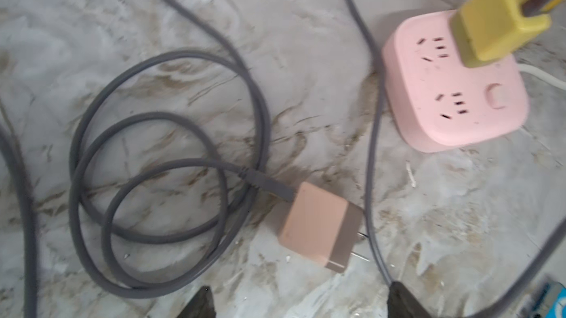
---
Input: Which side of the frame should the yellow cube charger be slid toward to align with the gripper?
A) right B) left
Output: B) left
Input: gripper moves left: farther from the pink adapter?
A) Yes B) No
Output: A) Yes
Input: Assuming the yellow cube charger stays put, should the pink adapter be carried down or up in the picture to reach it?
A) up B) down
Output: A) up
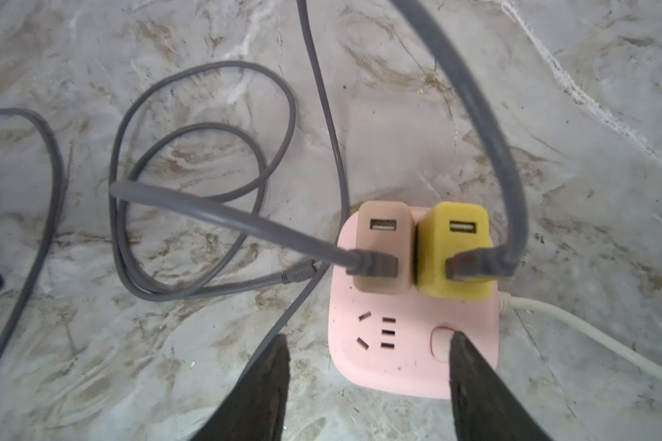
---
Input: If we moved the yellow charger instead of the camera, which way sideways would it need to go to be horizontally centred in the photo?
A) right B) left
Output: B) left
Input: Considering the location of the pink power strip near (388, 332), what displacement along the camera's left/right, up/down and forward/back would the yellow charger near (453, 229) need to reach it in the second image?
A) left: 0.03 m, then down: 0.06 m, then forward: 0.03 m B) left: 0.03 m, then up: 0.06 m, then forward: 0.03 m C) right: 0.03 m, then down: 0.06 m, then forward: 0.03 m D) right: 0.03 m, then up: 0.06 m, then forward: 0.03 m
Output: A) left: 0.03 m, then down: 0.06 m, then forward: 0.03 m
